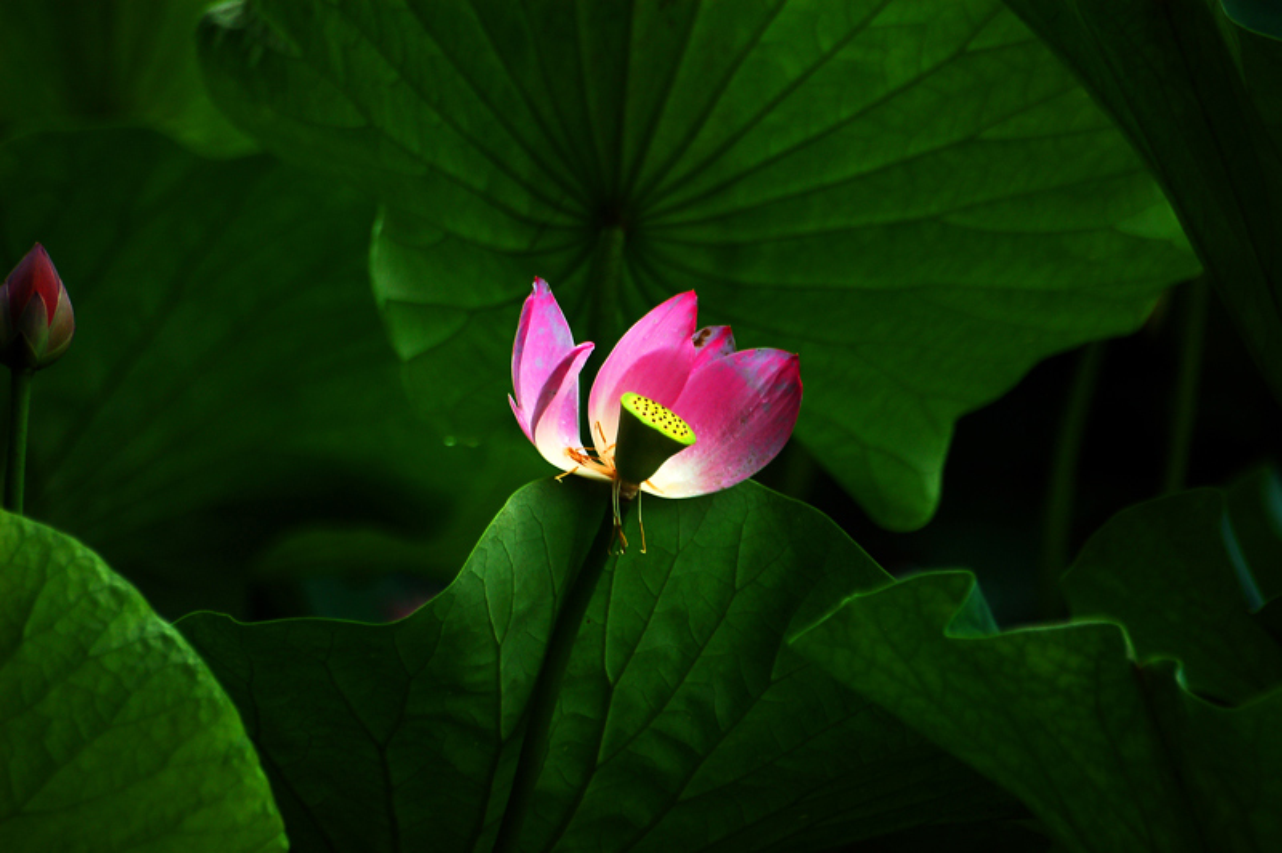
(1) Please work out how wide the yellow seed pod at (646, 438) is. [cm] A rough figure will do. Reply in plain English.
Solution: Measured across, the yellow seed pod at (646, 438) comes to 3cm.
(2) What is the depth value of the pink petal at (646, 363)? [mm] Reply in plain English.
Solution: The depth of the pink petal at (646, 363) is 816mm.
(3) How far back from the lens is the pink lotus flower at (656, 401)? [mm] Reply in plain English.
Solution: The pink lotus flower at (656, 401) sits 819mm from the camera.
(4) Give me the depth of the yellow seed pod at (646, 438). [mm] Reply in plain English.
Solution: In this image, the depth of the yellow seed pod at (646, 438) is roughly 773mm.
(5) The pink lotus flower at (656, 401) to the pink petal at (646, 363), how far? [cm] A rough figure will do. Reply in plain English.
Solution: Measured in 3D, the distance from the pink lotus flower at (656, 401) to the pink petal at (646, 363) is 2cm.
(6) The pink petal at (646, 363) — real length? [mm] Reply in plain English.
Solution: In real life, the pink petal at (646, 363) is about 92mm long.
